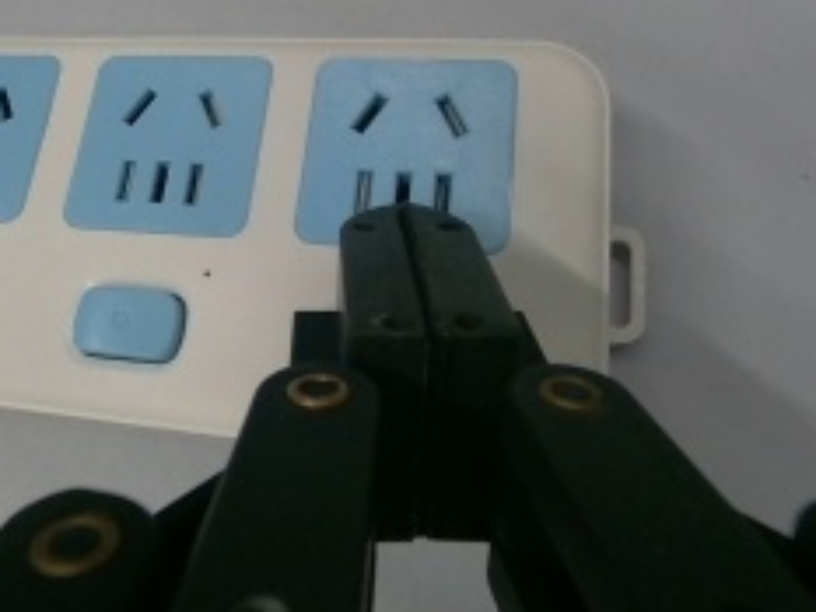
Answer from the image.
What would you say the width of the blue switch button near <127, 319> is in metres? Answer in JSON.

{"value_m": 0.011}

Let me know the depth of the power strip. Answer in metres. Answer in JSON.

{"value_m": 0.134}

